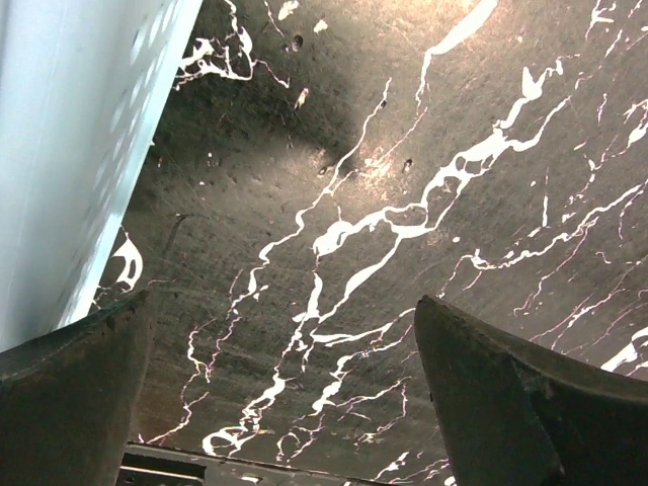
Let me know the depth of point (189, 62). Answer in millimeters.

Roughly 140 mm.

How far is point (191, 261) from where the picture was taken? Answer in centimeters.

Roughly 18.8 cm.

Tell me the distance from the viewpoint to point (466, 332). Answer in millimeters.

Roughly 110 mm.

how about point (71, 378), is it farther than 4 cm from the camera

Yep.

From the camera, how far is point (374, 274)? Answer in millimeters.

Roughly 210 mm.

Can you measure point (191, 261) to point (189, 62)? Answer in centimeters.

Roughly 8.4 cm.

